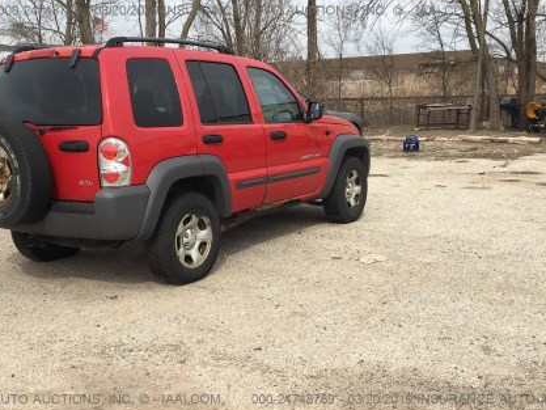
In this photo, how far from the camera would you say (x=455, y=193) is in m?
10.0

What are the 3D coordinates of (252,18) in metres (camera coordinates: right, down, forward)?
(-0.88, -7.60, 27.08)

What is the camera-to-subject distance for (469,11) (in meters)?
25.6

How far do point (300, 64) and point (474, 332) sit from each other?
26.2 meters

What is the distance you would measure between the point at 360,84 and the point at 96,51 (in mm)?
29948

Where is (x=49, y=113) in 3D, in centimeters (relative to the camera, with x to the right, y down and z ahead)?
(-169, -69, 488)

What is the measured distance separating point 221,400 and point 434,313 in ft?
6.32

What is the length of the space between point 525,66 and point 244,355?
83.8ft

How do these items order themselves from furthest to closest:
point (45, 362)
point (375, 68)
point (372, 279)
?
point (375, 68) → point (372, 279) → point (45, 362)

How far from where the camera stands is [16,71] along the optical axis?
514 cm

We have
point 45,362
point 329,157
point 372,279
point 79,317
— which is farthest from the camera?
point 329,157

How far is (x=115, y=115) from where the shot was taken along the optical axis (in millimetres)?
4688

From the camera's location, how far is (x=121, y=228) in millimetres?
4758

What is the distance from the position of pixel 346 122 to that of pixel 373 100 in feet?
68.8

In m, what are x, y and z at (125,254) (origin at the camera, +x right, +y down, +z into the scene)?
(-1.47, 0.49, 6.38)

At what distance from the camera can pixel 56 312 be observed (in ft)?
15.6

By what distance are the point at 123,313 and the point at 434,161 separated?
36.7 feet

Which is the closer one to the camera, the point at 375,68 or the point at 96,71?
the point at 96,71

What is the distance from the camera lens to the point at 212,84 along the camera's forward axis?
225 inches

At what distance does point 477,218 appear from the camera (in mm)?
8036

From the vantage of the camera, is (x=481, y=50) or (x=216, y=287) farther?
(x=481, y=50)

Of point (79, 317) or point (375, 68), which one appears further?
point (375, 68)

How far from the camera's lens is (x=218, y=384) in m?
3.62
